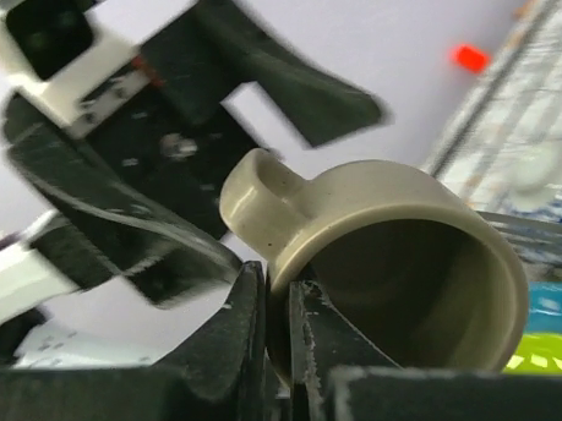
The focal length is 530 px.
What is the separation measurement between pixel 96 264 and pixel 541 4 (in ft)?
2.38

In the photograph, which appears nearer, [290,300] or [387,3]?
[290,300]

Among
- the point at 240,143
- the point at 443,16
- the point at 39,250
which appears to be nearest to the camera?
the point at 240,143

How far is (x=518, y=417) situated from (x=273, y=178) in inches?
4.52

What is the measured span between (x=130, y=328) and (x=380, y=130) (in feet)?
1.66

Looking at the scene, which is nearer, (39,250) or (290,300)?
(290,300)

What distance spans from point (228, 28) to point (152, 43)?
0.128ft

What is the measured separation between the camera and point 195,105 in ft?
0.90

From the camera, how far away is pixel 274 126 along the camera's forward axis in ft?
2.69

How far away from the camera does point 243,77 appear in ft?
0.93

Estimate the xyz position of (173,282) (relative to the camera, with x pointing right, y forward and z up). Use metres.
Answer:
(-0.051, 0.250, -0.034)

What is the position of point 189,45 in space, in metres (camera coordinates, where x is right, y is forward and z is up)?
(-0.048, 0.274, 0.085)

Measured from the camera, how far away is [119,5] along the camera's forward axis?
0.74 m

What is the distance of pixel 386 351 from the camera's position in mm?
160

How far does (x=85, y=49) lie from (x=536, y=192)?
33.5 centimetres

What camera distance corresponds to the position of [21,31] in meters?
0.24

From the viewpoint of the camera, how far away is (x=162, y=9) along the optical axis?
75.8 cm

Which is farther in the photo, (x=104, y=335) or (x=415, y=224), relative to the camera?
(x=104, y=335)

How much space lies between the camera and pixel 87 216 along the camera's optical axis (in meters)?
0.24

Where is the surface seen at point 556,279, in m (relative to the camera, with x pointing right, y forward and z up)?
(0.197, 0.376, -0.049)

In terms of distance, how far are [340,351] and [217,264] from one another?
4.73 inches

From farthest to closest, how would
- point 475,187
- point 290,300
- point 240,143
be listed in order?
point 475,187 → point 240,143 → point 290,300

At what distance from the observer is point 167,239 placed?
0.22 meters
